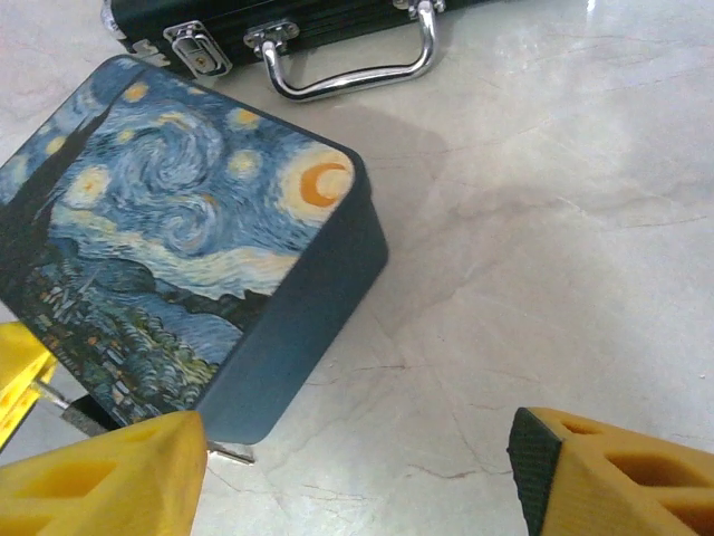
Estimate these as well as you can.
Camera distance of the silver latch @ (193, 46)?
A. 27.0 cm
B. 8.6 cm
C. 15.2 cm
A
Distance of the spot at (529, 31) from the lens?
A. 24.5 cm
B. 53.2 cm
A
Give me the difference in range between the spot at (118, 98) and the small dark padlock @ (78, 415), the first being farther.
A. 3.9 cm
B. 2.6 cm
A
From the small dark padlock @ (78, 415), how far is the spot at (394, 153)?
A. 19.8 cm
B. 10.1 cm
A
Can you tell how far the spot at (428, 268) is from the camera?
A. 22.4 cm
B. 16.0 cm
A
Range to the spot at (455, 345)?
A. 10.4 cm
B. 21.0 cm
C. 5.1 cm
B
